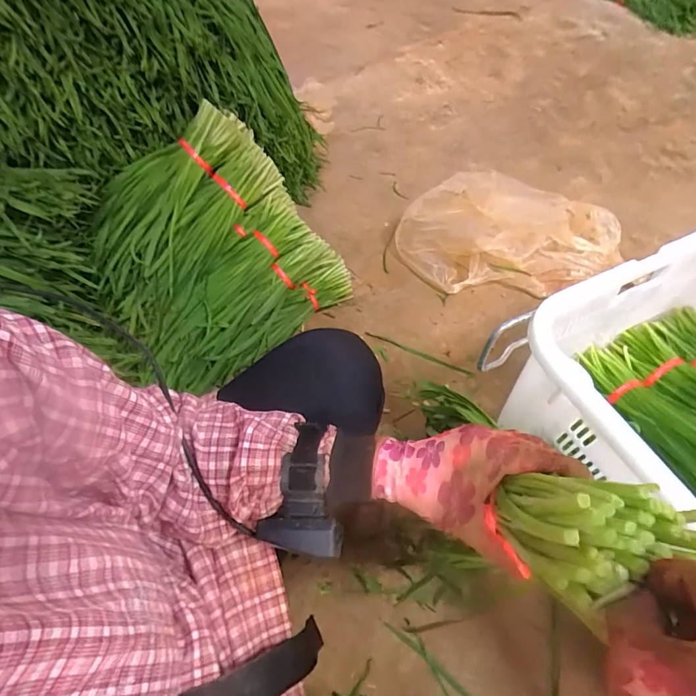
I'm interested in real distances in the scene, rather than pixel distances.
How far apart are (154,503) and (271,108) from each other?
939 millimetres

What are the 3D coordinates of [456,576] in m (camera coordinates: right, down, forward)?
(0.175, 0.368, 0.684)

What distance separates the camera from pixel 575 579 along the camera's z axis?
0.702 ft

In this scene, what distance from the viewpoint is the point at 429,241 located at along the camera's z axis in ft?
3.449

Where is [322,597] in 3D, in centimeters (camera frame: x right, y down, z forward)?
(-4.2, 40.2, 68.5)

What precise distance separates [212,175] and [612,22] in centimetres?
236.3

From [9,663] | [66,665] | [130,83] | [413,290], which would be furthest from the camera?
[413,290]

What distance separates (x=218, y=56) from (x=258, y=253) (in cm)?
41.8

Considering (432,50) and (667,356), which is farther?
(432,50)

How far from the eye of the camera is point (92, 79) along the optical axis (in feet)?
2.481

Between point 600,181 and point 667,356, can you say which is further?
point 600,181

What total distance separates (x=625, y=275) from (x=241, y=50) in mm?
889

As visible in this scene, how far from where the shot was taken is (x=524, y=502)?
0.275m

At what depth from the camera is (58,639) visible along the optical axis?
0.174 m

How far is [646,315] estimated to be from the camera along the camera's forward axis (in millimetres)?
746

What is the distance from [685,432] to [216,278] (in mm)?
822

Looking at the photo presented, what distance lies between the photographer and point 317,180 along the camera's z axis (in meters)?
1.247

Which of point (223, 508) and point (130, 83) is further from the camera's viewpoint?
point (130, 83)

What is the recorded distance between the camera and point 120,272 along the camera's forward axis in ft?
2.793

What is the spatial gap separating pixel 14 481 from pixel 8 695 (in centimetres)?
8.6

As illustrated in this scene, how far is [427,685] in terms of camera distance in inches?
24.59

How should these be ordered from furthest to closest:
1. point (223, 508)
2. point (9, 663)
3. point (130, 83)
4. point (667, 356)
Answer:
point (130, 83)
point (667, 356)
point (223, 508)
point (9, 663)

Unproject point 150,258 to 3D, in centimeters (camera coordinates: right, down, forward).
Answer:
(-39.0, -17.7, 84.2)
